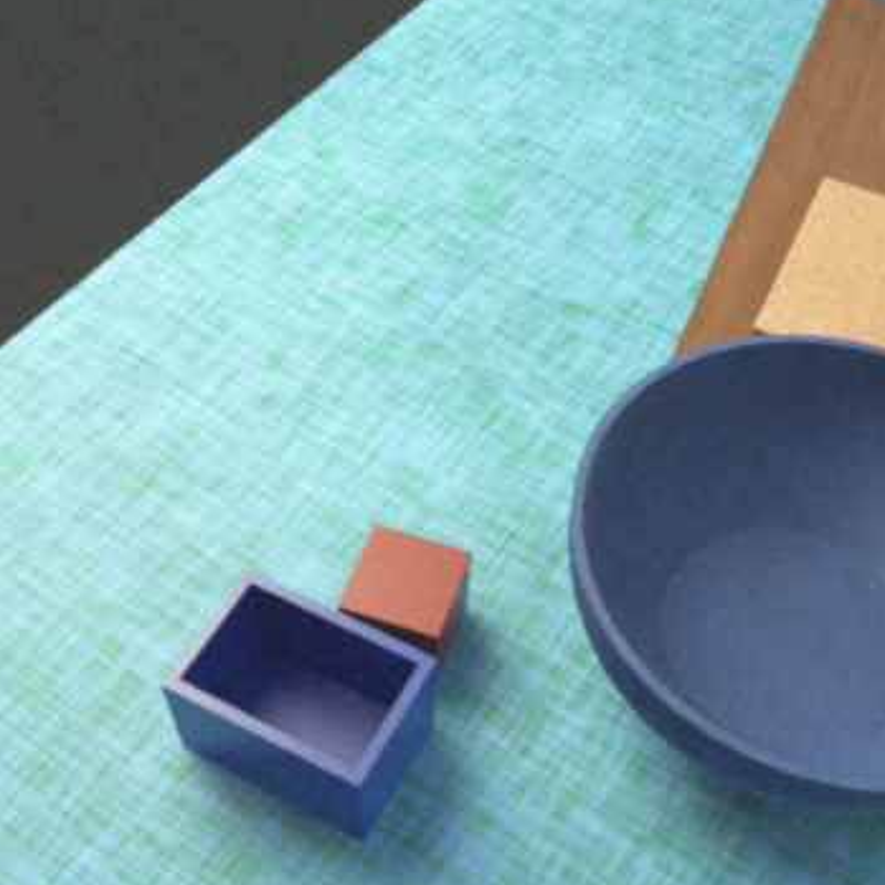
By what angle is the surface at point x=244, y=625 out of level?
~90°
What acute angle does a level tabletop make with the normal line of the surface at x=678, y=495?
~46°
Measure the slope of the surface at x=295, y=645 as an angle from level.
~90°
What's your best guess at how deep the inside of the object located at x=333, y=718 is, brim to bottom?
~0.05 m
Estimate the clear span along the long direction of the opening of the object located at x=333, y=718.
~0.07 m
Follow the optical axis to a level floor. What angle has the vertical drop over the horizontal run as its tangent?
~51°
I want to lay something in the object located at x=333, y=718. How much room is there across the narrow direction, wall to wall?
~0.05 m
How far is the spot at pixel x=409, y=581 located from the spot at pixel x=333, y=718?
~0.06 m
